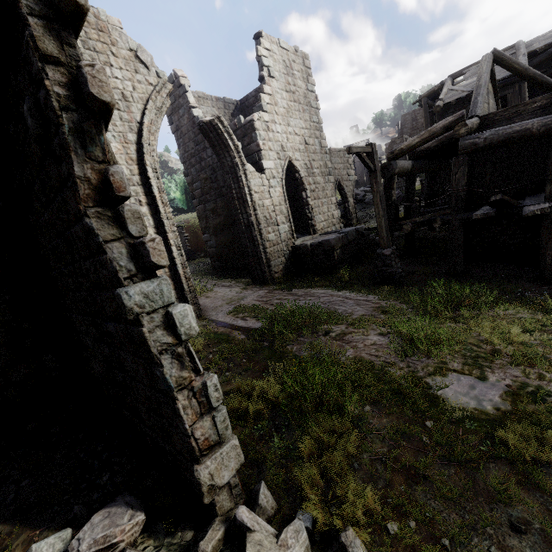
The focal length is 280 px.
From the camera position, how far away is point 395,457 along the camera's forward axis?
3.60 meters

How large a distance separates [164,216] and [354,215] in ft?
52.1

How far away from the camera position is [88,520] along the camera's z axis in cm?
346

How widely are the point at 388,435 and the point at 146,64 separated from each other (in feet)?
37.4

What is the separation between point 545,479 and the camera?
3090mm

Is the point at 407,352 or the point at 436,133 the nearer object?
the point at 407,352

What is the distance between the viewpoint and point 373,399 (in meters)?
4.59

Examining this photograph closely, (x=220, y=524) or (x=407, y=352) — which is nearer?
(x=220, y=524)

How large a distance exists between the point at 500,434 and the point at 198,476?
3.80m

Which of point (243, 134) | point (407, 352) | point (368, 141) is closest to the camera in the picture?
point (407, 352)

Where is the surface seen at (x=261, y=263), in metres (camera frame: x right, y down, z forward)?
(-0.61, -0.53, 11.76)

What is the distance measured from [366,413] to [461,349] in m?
2.46

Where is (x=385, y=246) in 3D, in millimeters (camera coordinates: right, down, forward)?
(3879, -1049, 9734)

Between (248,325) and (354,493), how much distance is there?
5203mm

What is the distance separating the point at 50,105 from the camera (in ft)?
8.68

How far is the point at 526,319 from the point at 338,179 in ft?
50.8

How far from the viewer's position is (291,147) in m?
13.8

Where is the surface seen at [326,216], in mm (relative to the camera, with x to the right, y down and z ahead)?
(2906, -3403, 15898)

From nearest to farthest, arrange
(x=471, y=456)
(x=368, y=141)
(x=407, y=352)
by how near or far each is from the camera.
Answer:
(x=471, y=456)
(x=407, y=352)
(x=368, y=141)

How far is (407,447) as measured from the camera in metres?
3.67

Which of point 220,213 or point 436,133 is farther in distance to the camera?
point 220,213

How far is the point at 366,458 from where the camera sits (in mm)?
3672

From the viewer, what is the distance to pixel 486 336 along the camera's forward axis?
221 inches
